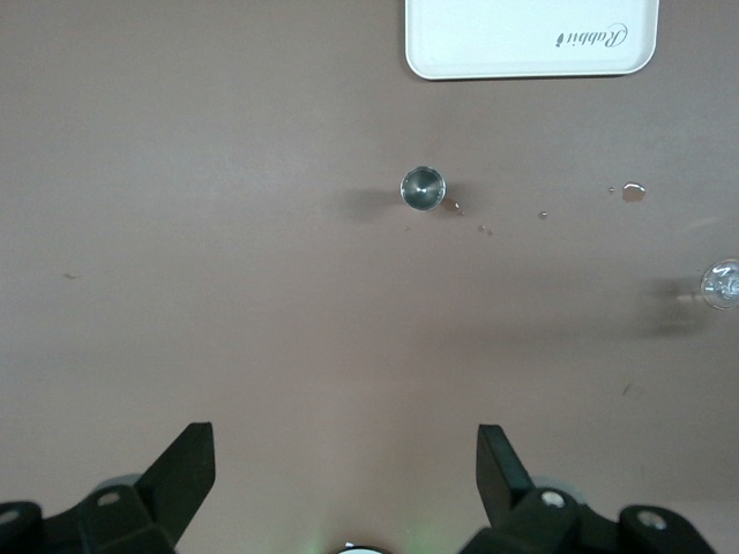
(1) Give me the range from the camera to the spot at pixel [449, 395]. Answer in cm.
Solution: The camera is 63.9 centimetres from the spot at pixel [449, 395].
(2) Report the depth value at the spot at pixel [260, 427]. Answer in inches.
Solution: Close to 26.0 inches.
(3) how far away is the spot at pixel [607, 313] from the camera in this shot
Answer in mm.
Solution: It's roughly 612 millimetres from the lens.
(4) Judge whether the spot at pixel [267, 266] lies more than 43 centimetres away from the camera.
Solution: yes
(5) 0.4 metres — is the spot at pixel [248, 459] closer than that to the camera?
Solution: no
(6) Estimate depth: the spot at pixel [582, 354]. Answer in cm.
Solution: It's 62.2 centimetres away.
